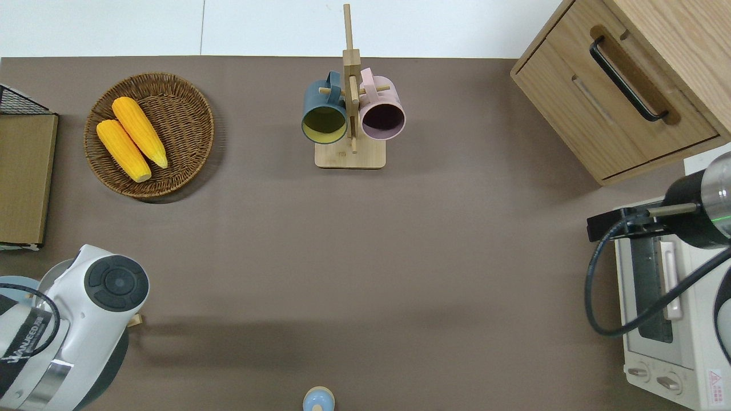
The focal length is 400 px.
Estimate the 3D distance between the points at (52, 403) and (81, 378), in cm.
3.2
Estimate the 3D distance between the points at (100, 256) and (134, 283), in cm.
5.2
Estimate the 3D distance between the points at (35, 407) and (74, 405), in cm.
3.3
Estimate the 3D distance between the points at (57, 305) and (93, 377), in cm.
9.8
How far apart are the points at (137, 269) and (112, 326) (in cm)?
6.8
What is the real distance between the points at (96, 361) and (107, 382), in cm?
3.4
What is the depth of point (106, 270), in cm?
44.8
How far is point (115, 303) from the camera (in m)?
0.438
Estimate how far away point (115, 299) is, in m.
0.440
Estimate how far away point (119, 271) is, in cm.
45.8
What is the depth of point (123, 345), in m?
0.475
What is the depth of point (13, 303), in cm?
42.1
